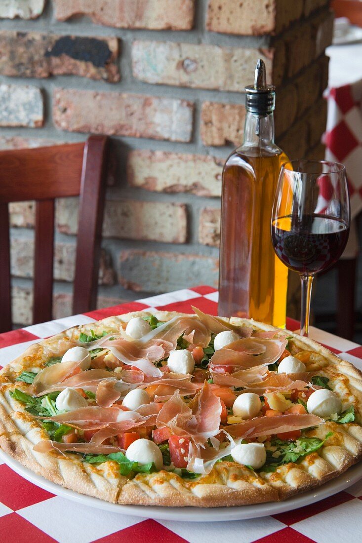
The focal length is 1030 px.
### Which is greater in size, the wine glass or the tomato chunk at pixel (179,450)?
wine glass

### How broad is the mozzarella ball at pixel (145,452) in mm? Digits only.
30

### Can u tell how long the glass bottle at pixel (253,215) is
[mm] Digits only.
301

